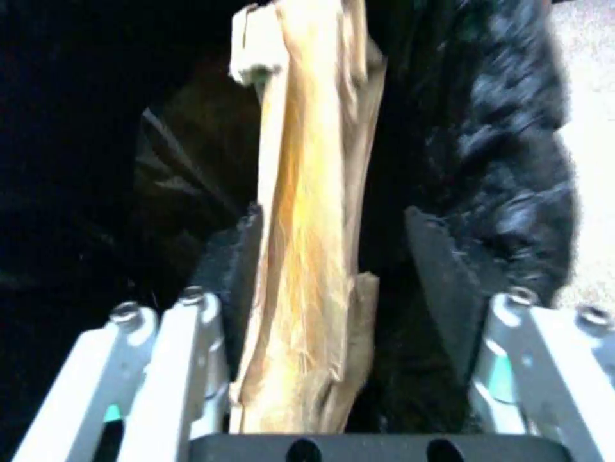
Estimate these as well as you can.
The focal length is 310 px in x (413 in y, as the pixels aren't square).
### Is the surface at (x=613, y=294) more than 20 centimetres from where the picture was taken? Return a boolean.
true

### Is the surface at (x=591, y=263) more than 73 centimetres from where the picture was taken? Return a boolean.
false

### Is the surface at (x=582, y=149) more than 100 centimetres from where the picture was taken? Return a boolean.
false

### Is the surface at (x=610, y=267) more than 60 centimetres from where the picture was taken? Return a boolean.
false

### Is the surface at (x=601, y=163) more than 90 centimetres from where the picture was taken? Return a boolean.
false

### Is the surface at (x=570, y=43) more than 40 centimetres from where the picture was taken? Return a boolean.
true

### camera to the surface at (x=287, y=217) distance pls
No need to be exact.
~15 centimetres

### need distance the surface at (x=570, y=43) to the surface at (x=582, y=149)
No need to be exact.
~31 centimetres

